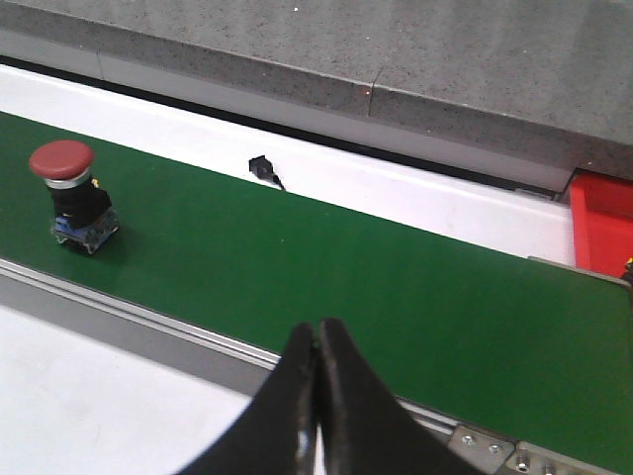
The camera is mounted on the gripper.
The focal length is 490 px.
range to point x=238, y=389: 355 mm
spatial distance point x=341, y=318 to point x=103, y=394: 182 mm
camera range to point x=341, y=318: 330 mm
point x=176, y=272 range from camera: 347 mm
